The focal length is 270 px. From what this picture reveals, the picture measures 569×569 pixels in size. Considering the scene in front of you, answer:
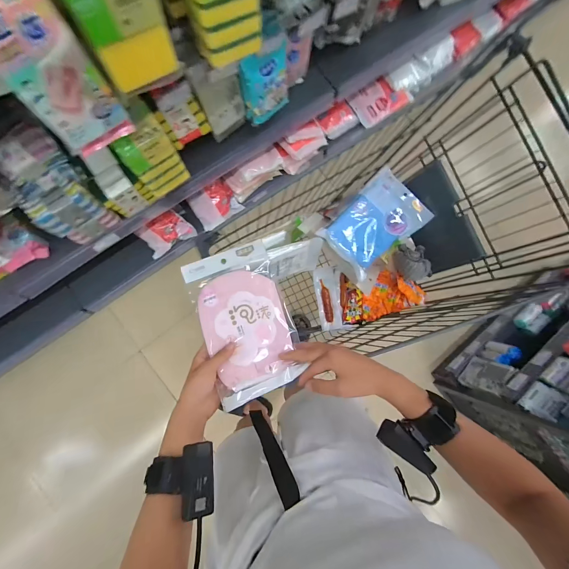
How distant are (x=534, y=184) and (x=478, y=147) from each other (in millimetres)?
137

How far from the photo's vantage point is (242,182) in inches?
40.69

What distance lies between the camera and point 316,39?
81.3 centimetres

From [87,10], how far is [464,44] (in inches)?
60.76

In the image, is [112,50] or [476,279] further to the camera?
[476,279]

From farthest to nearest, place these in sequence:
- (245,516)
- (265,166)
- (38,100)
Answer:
(265,166), (38,100), (245,516)

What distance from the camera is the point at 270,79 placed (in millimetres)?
687

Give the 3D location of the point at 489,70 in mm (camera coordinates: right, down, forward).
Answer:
(402, -420, 522)

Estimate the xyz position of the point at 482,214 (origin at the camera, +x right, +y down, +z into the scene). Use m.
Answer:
(0.460, -0.163, 0.618)

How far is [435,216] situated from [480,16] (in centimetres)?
112.3

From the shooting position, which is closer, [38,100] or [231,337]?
[231,337]

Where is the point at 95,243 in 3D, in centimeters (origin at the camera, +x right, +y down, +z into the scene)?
(-55.3, -12.2, 78.2)

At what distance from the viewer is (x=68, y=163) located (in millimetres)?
686

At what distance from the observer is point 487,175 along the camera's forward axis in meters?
0.585

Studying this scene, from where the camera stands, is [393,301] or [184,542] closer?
[184,542]

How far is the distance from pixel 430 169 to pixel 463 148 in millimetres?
84

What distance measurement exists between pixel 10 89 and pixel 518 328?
72.30 inches

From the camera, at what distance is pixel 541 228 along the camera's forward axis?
21.71 inches

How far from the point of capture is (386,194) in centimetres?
68.4

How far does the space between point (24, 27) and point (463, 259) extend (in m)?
1.062

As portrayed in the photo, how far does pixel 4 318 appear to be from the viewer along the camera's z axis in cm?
79.0

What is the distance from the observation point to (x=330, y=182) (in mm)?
666

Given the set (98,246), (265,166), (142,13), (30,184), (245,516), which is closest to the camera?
(245,516)
